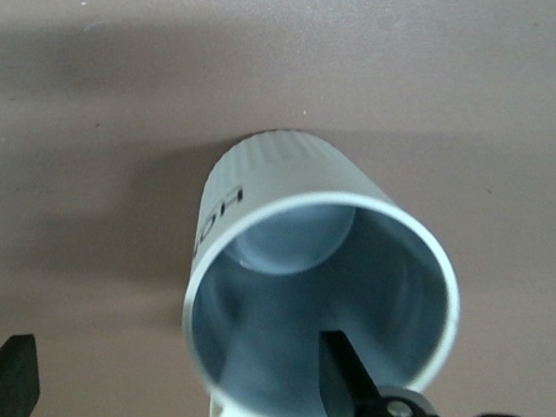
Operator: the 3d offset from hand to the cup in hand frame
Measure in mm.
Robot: 57 mm right, 9 mm up, 71 mm forward.
